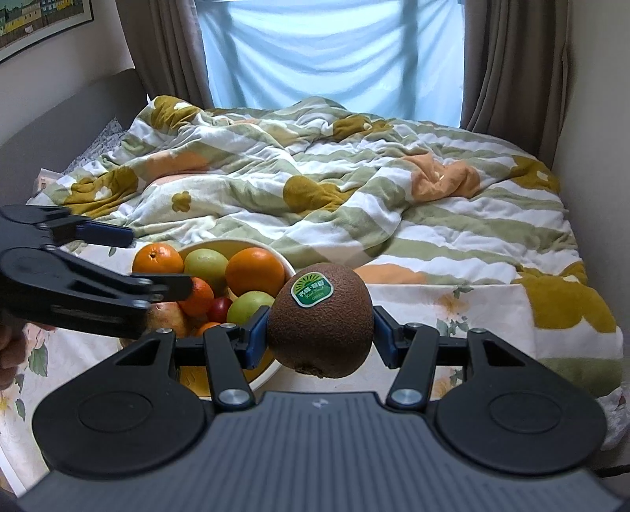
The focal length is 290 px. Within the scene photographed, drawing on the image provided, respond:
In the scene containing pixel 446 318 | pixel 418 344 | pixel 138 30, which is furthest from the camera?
pixel 138 30

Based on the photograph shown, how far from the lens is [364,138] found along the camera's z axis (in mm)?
936

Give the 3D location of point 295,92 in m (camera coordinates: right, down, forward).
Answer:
(-0.117, -0.755, 1.349)

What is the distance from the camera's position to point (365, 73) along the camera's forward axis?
1194 millimetres

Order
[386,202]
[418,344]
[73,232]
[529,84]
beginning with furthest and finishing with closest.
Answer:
[529,84] → [386,202] → [73,232] → [418,344]

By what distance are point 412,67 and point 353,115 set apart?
0.41 m

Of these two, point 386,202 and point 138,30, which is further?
point 138,30

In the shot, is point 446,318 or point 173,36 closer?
point 446,318

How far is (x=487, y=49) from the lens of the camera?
0.82m

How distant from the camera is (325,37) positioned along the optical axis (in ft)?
3.67

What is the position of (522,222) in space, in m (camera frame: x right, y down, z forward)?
(0.490, -0.046, 0.582)

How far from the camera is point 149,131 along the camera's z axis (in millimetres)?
978

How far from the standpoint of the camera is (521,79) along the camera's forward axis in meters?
0.82

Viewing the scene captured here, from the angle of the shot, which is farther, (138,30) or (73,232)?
(138,30)

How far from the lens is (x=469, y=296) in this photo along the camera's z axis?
0.28 meters

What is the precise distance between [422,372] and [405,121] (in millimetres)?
1095

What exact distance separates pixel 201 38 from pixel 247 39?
0.24 metres

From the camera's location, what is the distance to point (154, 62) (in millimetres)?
1169

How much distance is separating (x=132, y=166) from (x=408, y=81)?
3.948 feet

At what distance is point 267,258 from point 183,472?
23.6 cm

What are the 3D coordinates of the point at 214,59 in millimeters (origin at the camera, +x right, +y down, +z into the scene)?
(-562, -982, 1293)

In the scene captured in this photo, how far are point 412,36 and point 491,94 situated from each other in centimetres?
42.9

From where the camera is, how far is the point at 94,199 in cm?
81.8
